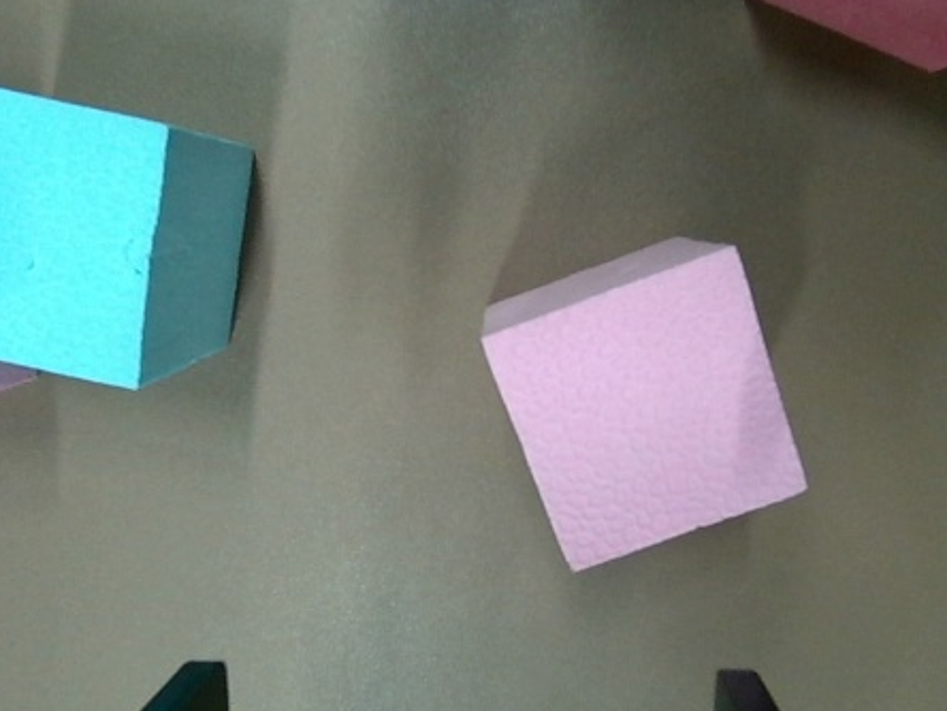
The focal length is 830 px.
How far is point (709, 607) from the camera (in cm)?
26.5
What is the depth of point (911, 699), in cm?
27.2
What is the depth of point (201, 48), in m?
0.229
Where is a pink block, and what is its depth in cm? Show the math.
Position in the image: (630, 368)
Edges: (520, 441), (766, 356)
Apparent size = √((766 − 520)² + (441 − 356)²) = 260 px
Actual size ≈ 5.8 cm
Distance from the camera = focal length × actual size / apparent size = 830 × 5.8 / 260 = 18.5 cm
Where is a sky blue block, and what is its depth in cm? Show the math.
Position in the image: (65, 240)
Edges: (25, 364), (82, 108)
Apparent size = √((82 − 25)² + (364 − 108)²) = 262 px
Actual size ≈ 5.8 cm
Distance from the camera = focal length × actual size / apparent size = 830 × 5.8 / 262 = 18.4 cm
